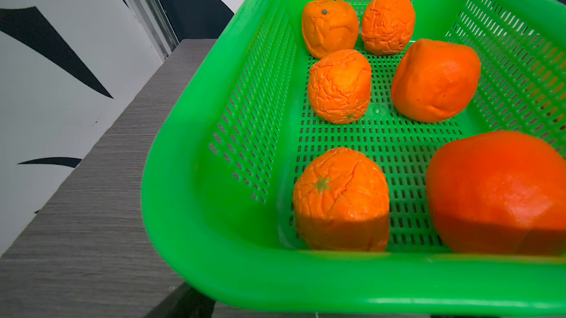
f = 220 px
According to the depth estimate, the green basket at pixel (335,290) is six centimetres from the camera.
